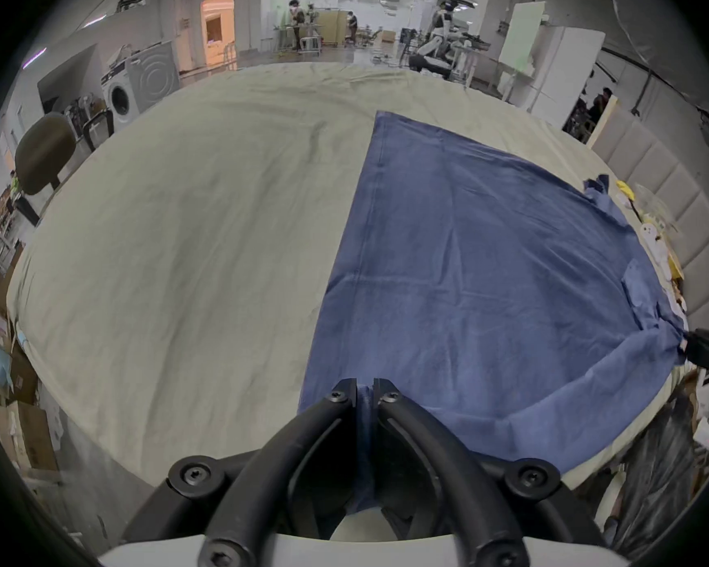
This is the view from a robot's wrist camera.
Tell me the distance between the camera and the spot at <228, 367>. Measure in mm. 119 mm.
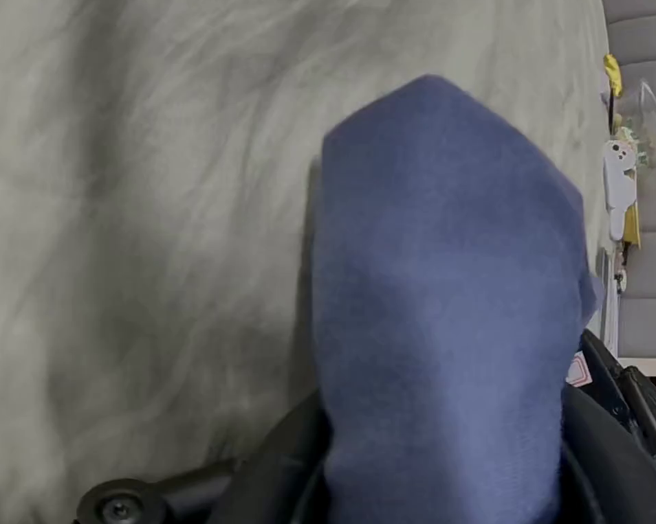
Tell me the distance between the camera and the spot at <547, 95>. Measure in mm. 236 mm.
